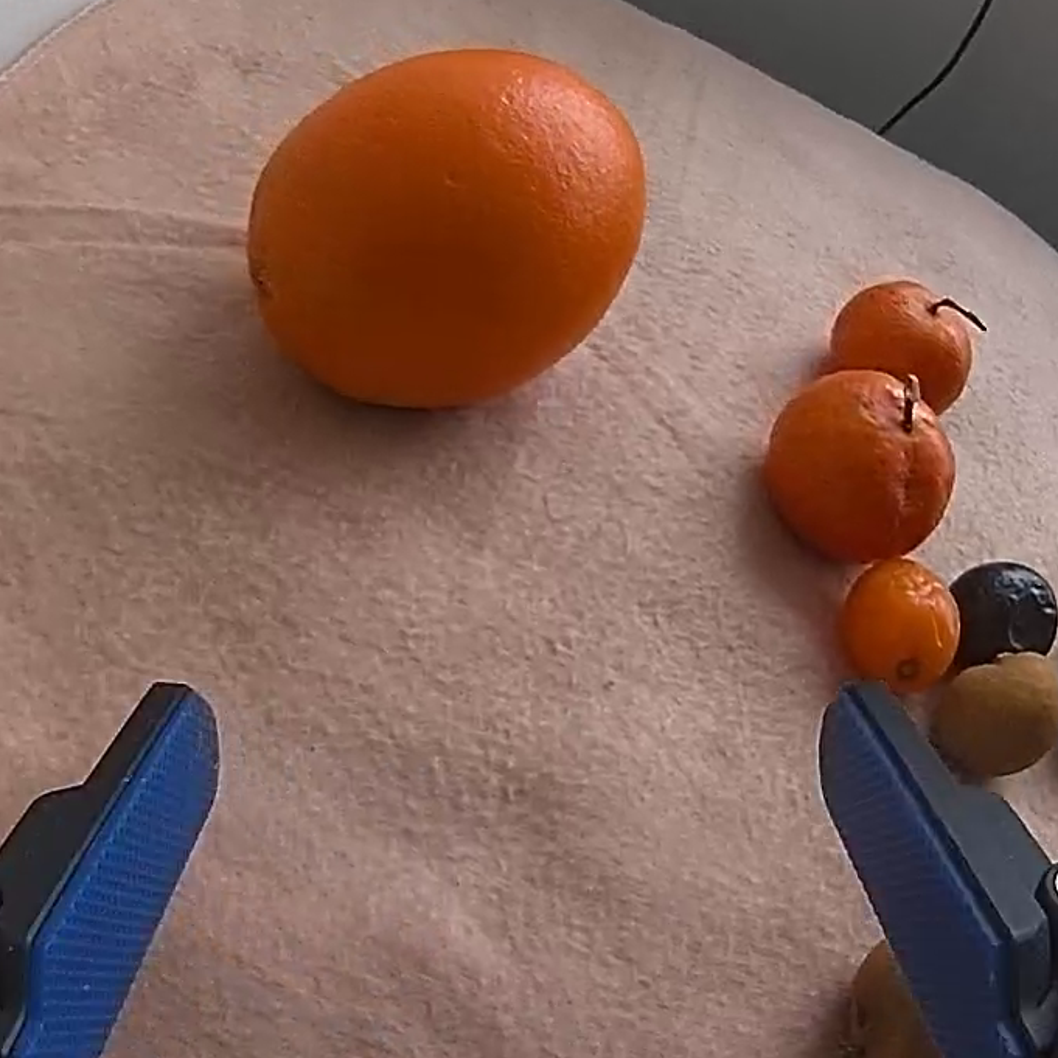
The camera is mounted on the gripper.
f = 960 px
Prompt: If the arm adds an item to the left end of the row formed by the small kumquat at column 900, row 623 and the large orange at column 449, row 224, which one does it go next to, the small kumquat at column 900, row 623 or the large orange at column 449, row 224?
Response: The large orange

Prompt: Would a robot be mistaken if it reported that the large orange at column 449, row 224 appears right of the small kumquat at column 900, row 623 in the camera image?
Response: Yes

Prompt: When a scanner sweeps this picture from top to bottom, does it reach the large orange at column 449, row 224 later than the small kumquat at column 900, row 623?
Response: No

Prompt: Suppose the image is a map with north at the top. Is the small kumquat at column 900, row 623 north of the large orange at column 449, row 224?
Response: No

